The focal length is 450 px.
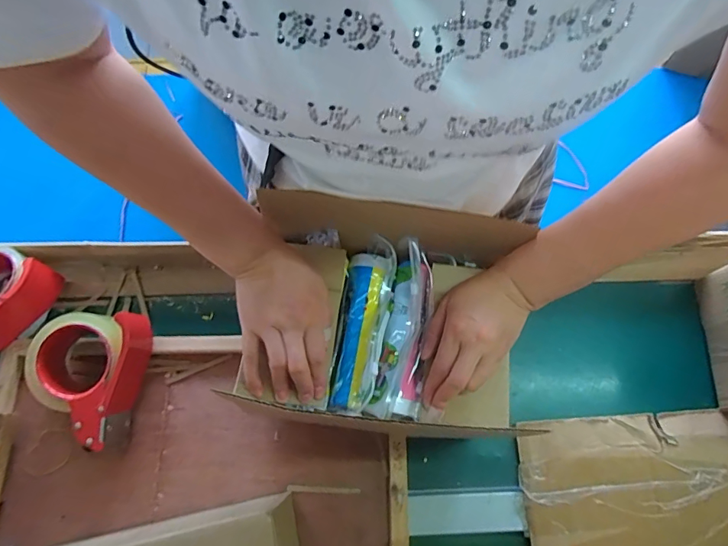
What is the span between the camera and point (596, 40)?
18.5 centimetres

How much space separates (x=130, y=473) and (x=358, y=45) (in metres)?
0.52

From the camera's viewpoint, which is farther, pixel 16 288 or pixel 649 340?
pixel 649 340

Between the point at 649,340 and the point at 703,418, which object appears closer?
the point at 703,418

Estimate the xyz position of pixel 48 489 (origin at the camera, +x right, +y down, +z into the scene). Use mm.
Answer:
(-343, 236, 494)

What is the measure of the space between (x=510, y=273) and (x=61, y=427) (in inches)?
20.89

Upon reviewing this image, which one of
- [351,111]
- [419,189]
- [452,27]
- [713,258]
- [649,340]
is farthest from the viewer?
[649,340]

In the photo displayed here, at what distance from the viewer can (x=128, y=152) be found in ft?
1.09

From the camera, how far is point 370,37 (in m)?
0.20

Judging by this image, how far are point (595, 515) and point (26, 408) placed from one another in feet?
2.16

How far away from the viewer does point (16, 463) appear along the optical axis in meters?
0.50

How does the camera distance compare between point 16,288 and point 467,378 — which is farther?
point 16,288

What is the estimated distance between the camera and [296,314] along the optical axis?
39.6cm

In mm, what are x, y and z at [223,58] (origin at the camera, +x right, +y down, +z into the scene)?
(-66, -102, 216)

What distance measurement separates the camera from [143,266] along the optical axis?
58.3cm

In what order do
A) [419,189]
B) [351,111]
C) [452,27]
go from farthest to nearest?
[419,189], [351,111], [452,27]

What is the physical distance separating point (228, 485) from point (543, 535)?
14.06 inches

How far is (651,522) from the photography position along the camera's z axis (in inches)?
18.99

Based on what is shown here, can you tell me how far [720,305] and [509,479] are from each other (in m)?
0.33

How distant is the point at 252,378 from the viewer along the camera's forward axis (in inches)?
15.81

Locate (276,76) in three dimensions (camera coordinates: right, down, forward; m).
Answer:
(-0.041, -0.093, 0.215)

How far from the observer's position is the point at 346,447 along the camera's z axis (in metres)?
0.52

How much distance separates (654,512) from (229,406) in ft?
1.64
